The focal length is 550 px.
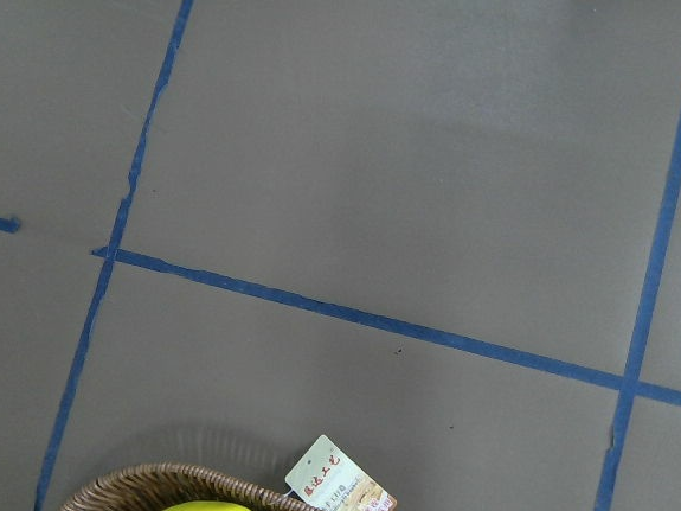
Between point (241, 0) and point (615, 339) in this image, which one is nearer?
point (615, 339)

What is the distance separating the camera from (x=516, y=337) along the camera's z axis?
1.272 feet

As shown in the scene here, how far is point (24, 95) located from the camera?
0.48 metres

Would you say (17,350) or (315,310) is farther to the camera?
(17,350)

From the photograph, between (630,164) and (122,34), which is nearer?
(630,164)

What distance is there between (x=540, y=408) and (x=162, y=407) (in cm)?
28.0

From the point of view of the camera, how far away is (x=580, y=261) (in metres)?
0.39

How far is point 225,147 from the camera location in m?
0.44

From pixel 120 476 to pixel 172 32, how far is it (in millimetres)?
348

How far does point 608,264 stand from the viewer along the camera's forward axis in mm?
384

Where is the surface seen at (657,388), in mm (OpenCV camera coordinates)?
(217, 91, 369)

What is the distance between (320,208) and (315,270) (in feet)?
0.16

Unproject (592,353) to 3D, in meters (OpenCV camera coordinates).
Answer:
(0.176, 0.069, 0.378)

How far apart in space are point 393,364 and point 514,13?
28.1 centimetres

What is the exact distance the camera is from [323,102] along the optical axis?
433 mm

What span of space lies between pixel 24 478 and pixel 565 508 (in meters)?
0.41

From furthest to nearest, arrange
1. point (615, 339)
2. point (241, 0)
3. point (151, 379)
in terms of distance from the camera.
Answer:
1. point (241, 0)
2. point (151, 379)
3. point (615, 339)

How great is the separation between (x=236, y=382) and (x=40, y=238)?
0.20 metres

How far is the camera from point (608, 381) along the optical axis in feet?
1.23

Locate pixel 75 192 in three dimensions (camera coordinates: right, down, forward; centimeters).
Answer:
(-21.9, -5.2, 45.8)

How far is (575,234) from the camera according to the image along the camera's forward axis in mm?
390

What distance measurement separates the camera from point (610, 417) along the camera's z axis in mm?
371

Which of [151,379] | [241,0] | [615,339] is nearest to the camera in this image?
[615,339]
